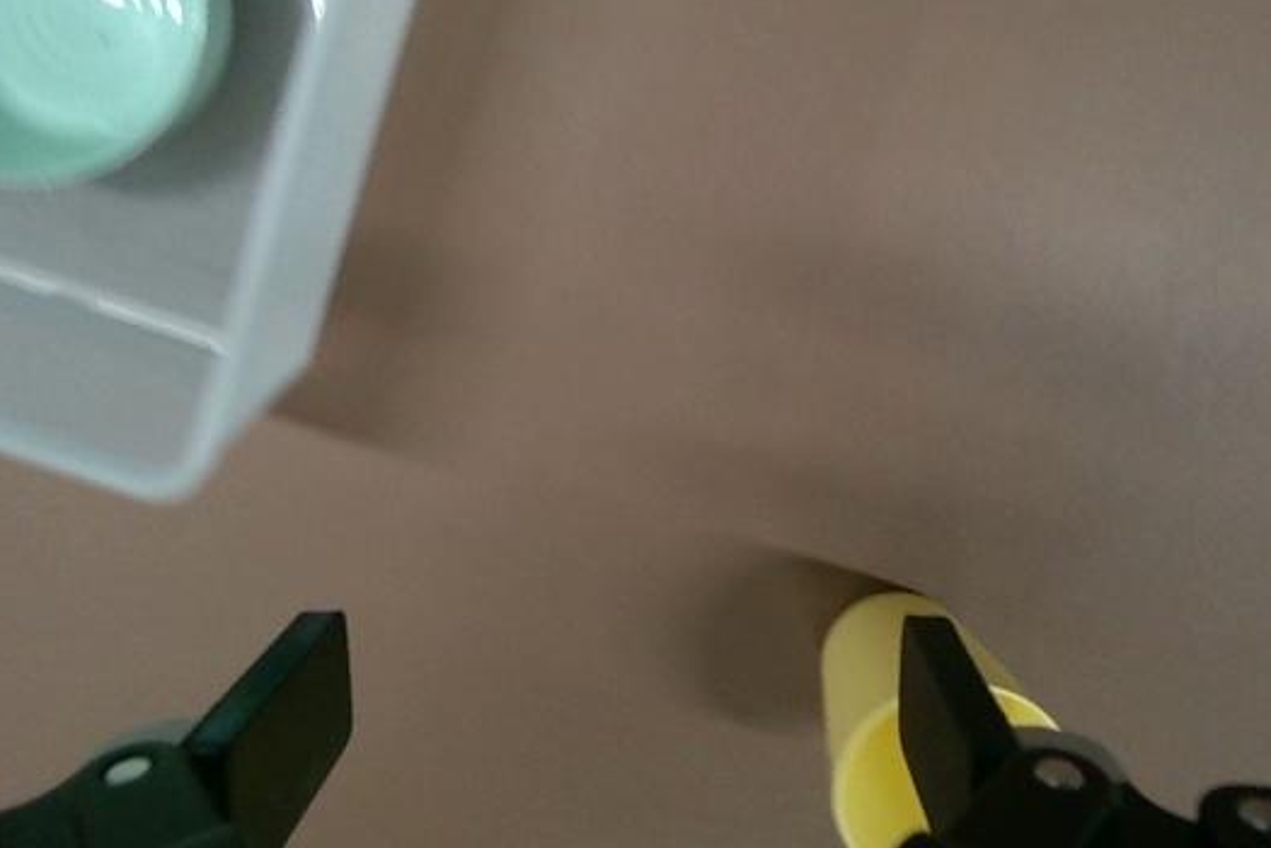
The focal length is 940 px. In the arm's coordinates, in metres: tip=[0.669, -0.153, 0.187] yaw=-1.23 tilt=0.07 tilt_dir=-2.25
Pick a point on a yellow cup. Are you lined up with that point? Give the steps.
Yellow cup: at (877, 812)
Spot straight below the gripper: (638, 409)
Offset right in the picture ≈ 0.075 m
Offset up in the picture ≈ -0.118 m
Picture right, in the arm's axes = (cos(yaw), sin(yaw)) = (cos(-1.23), sin(-1.23)) = (0.334, -0.942)
Picture up, in the arm's axes = (-sin(yaw), cos(yaw)) = (0.942, 0.334)
Move = offset right × picture right + offset up × picture up = 0.075 × (0.334, -0.942) + (-0.118) × (0.942, 0.334) = (-0.086, -0.110) m
Goal = tip + move = (0.669, -0.153) + (-0.086, -0.110) = (0.583, -0.263) m
Distance to move = √((-0.086)² + (-0.110)²) = 0.140 m
Lined up (within 0.02 m)? 0.140 ≥ 0.02, so no
